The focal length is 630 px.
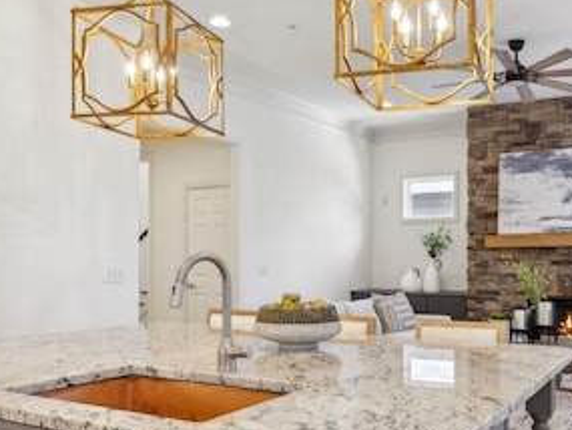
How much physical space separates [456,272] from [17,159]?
17.8 ft

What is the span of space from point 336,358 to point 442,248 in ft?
19.7

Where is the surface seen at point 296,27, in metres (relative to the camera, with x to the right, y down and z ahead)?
(0.11, -1.47, 5.16)

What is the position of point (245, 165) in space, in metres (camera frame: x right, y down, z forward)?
(-0.36, -0.47, 6.39)

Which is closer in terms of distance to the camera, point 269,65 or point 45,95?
point 45,95

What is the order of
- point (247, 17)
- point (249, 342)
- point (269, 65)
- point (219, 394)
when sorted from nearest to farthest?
point (219, 394), point (249, 342), point (247, 17), point (269, 65)

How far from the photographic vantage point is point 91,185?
4.41 meters

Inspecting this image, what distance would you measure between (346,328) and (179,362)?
1.13m

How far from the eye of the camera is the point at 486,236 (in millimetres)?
7154

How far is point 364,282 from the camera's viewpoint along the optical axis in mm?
8342

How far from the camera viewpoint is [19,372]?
6.11 ft

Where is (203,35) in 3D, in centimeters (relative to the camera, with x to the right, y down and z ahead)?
(-28, -65, 245)

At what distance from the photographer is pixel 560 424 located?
409cm

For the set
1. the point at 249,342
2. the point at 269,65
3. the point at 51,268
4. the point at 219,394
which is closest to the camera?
the point at 219,394

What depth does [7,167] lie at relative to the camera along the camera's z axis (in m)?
3.96

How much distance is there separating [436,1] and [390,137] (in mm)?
6749

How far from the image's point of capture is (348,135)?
816cm

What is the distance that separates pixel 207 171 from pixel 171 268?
1.09 meters

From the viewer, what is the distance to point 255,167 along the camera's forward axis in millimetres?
6533

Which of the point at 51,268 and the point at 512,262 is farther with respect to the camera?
the point at 512,262

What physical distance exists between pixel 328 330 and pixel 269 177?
186 inches

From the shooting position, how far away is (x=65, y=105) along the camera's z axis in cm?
426

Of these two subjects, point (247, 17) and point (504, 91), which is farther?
point (504, 91)
